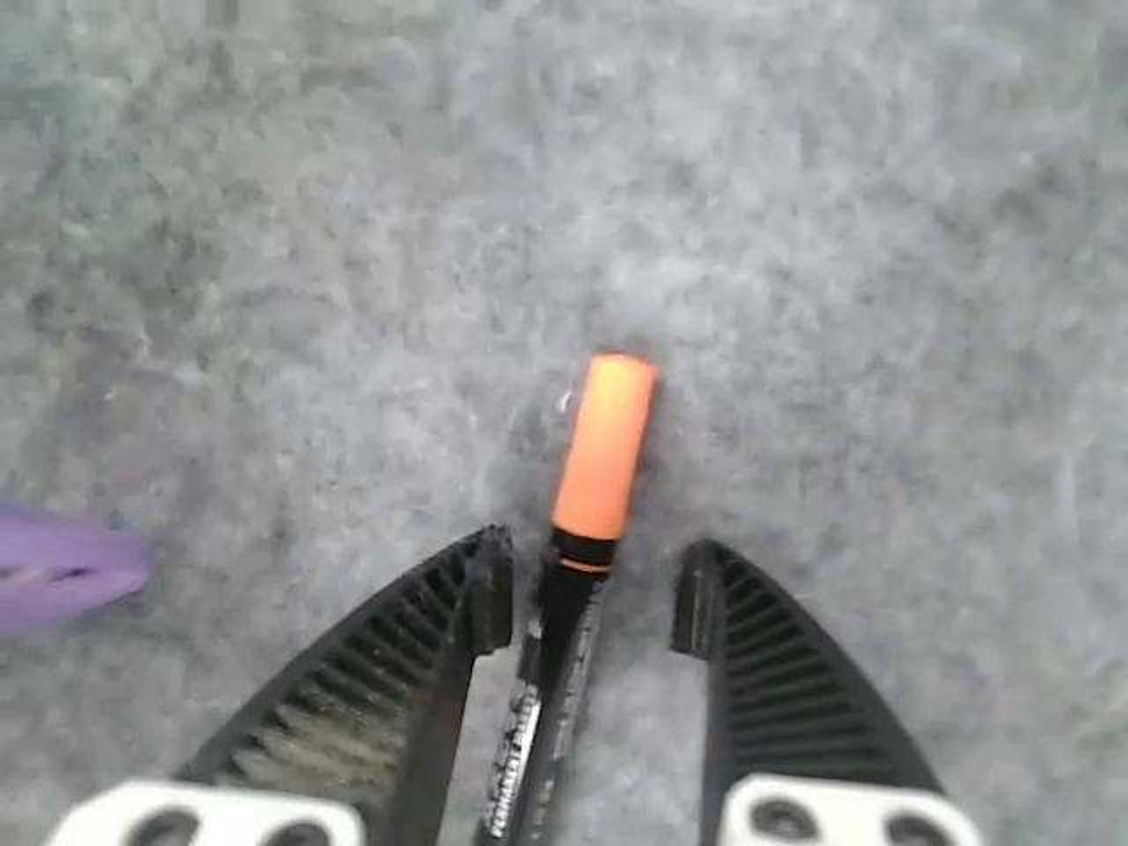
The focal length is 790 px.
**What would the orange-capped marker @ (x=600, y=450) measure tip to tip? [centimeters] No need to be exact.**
3 centimeters.

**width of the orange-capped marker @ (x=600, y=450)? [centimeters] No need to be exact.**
1 centimeter.

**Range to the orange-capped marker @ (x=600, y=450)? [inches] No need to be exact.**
4 inches.

